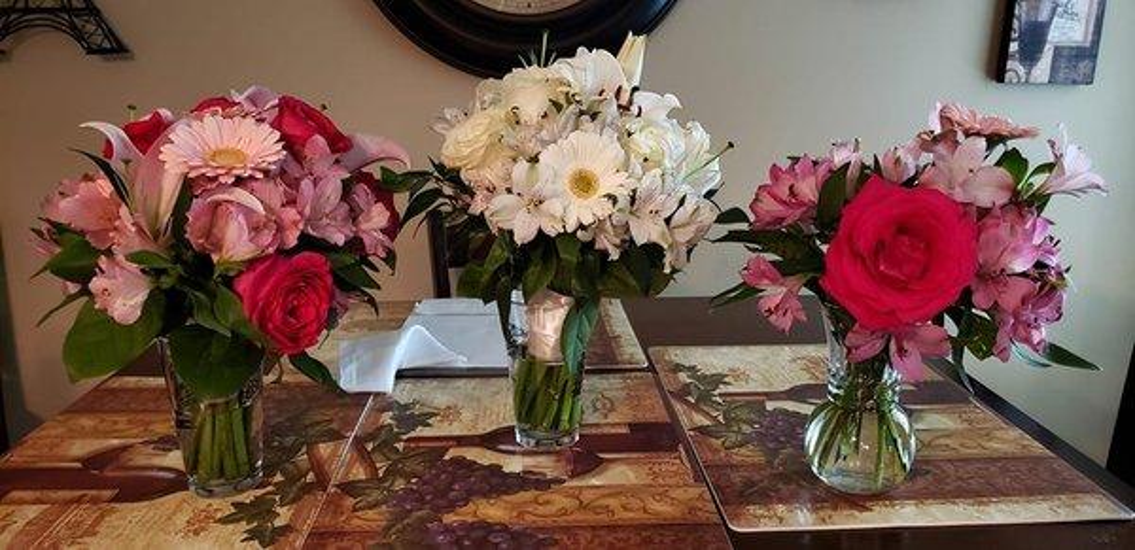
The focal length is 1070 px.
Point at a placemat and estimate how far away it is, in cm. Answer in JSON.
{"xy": [600, 348], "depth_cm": 151.2}
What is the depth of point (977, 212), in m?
0.976
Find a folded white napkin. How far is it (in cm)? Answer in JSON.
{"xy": [424, 344], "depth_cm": 147.4}
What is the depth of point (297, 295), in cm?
96.5
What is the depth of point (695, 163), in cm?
110.2
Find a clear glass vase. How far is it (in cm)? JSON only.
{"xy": [859, 424], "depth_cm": 109.5}
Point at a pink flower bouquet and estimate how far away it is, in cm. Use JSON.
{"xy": [220, 242], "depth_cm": 95.6}
